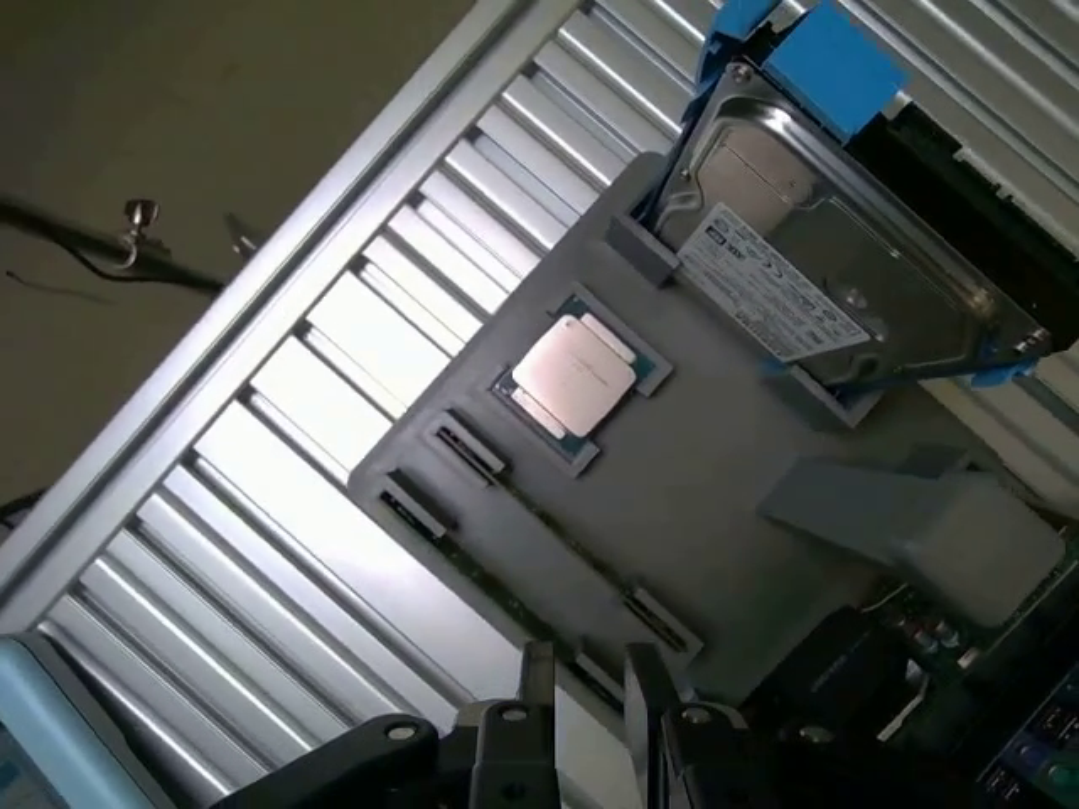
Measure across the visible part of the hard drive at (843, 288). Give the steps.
Real size ~ 9.7 cm
Endpoints: (686, 146), (940, 375)
Apparent size = sqrt((940 - 686)**2 + (375 - 146)**2) = 342 px
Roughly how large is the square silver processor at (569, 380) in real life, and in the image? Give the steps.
Real size ~ 4.9 cm
Endpoints: (535, 418), (613, 334)
Apparent size = sqrt((613 - 535)**2 + (418 - 334)**2) = 115 px
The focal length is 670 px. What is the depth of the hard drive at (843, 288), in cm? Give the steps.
Depth = focal length * real size / apparent size = 670 * 9.7 / 342 = 19.0 cm
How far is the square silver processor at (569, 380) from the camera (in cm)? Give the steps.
Depth = focal length * real size / apparent size = 670 * 4.9 / 115 = 28.5 cm
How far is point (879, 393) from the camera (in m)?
0.256
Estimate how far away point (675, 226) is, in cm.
23.9
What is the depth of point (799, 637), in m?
0.291
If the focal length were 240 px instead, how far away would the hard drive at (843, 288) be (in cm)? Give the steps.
Depth = focal length * real size / apparent size = 240 * 9.7 / 342 = 6.8 cm
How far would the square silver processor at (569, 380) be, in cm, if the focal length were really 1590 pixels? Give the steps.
Depth = focal length * real size / apparent size = 1590 * 4.9 / 115 = 67.7 cm
